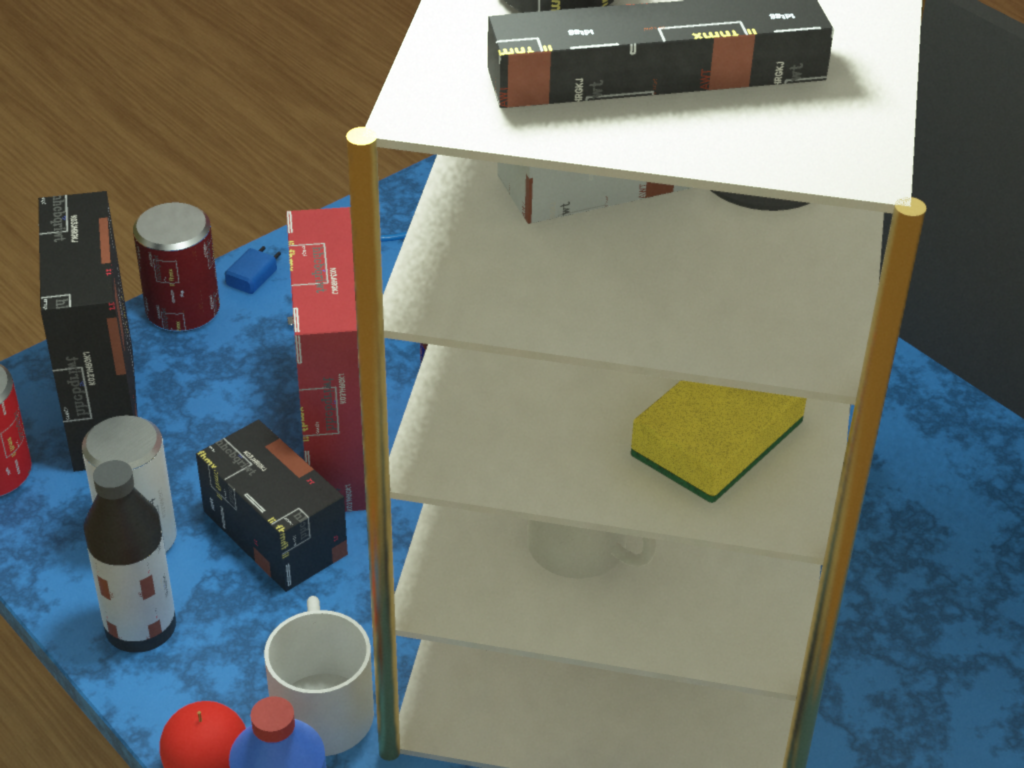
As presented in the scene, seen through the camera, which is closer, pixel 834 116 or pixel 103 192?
pixel 834 116

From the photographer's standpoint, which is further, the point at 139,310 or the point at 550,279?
the point at 139,310

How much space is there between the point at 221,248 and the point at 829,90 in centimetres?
215.3

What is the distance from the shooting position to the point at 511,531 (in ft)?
4.620

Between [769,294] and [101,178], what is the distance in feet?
7.554

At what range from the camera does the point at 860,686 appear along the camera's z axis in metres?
1.494

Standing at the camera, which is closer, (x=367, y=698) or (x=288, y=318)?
(x=367, y=698)

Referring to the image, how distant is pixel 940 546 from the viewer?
1.610 m

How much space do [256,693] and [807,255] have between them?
0.593 m

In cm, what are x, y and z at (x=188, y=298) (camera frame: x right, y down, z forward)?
(-31.5, -8.3, 177.3)

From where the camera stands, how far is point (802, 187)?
1.011 meters

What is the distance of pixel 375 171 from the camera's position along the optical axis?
1.052m

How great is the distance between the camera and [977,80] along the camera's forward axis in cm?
159.3

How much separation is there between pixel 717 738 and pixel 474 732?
0.193 metres

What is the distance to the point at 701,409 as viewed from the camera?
125.1cm

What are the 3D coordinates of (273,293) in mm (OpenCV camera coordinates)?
(-243, -92, 1850)

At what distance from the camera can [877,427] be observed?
110.6 centimetres
